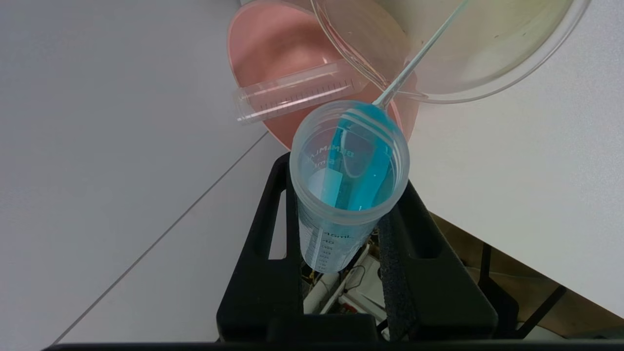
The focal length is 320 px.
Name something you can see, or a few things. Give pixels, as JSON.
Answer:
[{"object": "clear graduated test tube", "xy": [297, 97]}]

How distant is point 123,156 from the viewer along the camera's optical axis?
11.18 inches

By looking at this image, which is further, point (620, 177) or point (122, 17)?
point (122, 17)

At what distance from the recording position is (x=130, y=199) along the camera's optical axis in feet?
1.03

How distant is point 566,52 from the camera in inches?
6.74

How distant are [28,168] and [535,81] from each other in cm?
34.9

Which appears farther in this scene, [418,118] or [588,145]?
[418,118]

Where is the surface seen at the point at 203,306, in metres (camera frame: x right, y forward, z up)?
(-0.184, 0.543, -0.231)

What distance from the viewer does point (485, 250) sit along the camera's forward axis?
1.54m

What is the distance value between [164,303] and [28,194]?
26.7 centimetres

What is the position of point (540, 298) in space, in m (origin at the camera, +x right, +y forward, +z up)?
(1.150, 1.545, -0.623)

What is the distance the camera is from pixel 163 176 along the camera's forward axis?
0.33m

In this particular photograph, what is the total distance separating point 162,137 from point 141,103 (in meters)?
0.04

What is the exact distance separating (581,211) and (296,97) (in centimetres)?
23.5

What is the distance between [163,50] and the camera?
266 millimetres

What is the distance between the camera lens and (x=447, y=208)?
34.2 cm

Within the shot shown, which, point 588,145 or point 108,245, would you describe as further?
point 108,245

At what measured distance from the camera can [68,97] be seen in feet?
0.74
